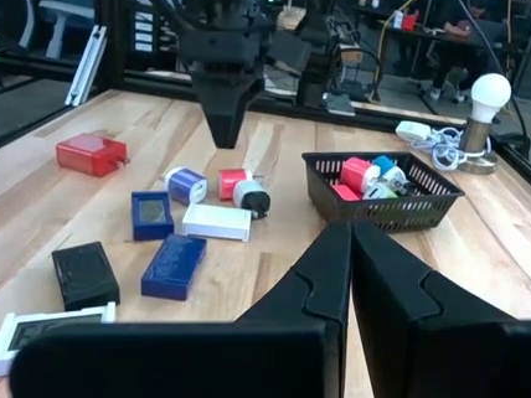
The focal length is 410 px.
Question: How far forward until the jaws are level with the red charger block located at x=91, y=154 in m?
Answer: Roughly 0.322 meters ahead of the tips.

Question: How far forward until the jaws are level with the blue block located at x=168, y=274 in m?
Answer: Roughly 0.164 meters ahead of the tips.

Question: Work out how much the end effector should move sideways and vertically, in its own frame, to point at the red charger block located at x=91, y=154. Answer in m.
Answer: Shift 0.261 meters left and 0.076 meters down.

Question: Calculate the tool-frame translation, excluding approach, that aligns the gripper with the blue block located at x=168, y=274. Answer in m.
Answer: It's 0.127 meters left and 0.122 meters down in the gripper's frame.

